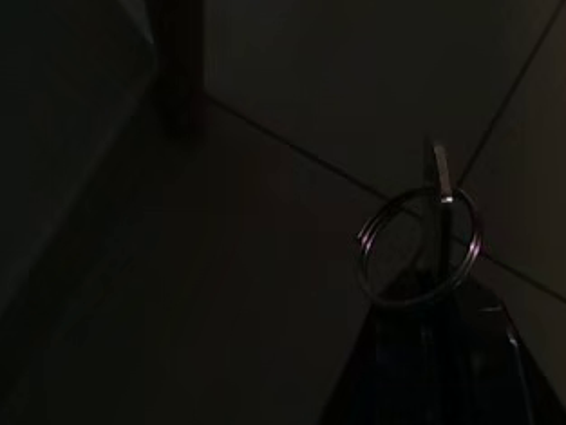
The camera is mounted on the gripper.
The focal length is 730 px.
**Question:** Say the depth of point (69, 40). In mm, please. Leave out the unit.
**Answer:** 513

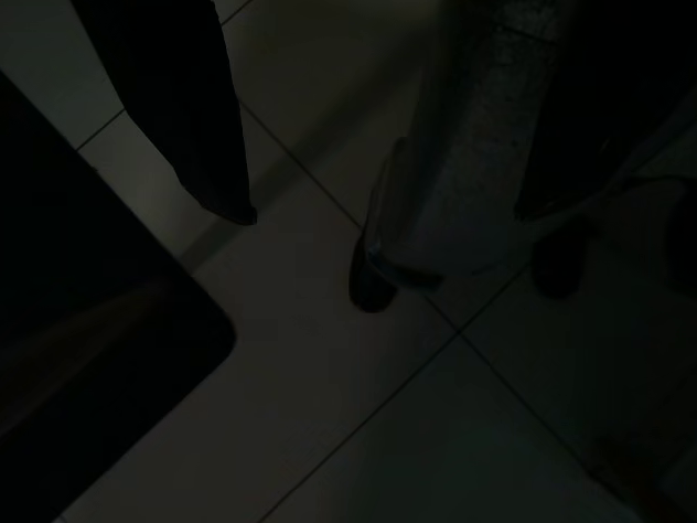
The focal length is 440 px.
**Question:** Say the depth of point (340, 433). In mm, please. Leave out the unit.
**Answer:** 601

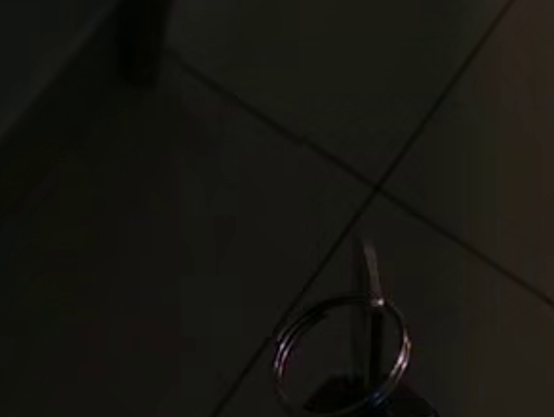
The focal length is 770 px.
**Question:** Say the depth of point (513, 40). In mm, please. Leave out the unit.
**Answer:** 800

